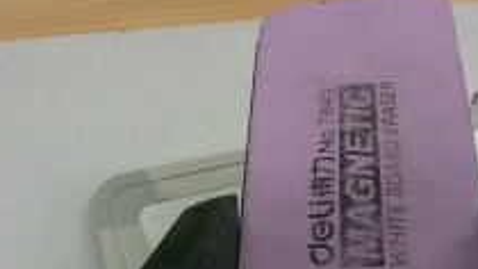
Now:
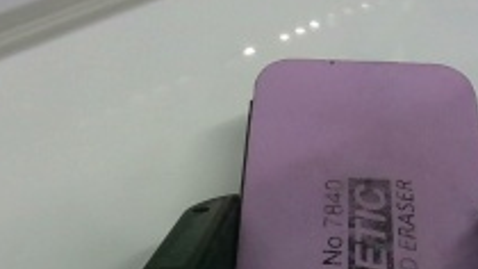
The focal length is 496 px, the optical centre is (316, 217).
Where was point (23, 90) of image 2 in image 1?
hidden
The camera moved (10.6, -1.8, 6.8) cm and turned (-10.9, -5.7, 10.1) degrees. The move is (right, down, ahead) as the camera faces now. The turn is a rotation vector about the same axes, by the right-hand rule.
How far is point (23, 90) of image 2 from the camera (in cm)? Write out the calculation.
Same point in image 1: hidden, so can't triangulate
Depth ~ 14.5 cm
